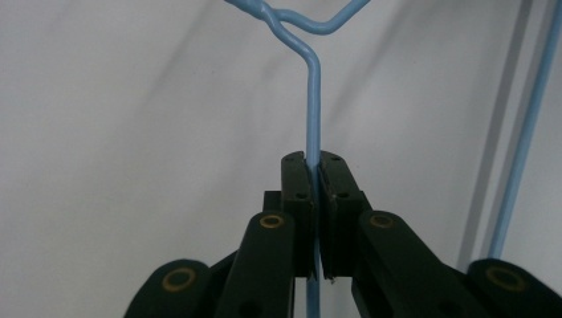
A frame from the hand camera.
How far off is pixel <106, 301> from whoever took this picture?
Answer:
roughly 0.121 m
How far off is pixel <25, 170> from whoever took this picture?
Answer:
roughly 0.136 m
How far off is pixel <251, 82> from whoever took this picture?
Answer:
roughly 0.141 m
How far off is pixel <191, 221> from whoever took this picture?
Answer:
roughly 0.127 m
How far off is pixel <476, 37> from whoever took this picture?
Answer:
roughly 0.141 m
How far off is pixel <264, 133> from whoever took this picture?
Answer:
roughly 0.135 m
